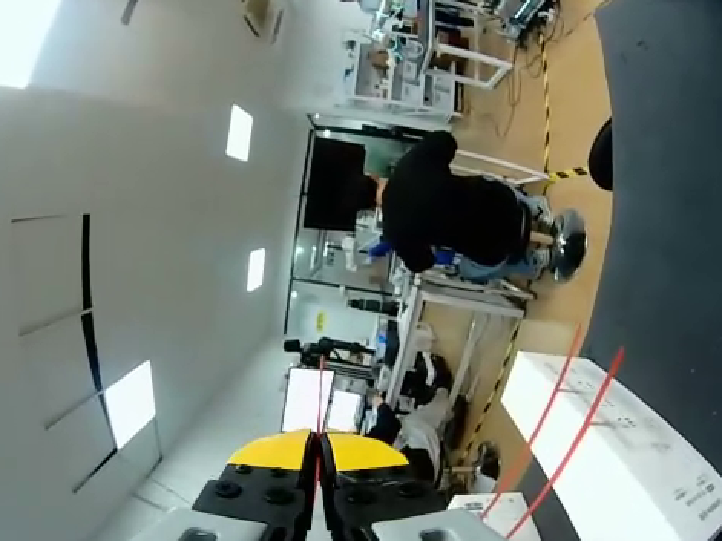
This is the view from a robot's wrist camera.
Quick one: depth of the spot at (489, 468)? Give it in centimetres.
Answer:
162.7 centimetres
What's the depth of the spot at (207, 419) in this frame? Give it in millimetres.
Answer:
3219 millimetres
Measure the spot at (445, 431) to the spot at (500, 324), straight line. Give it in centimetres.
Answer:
99.4 centimetres
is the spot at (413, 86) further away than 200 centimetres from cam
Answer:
Yes
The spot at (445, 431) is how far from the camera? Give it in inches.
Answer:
92.6 inches
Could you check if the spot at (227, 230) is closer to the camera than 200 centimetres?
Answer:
No
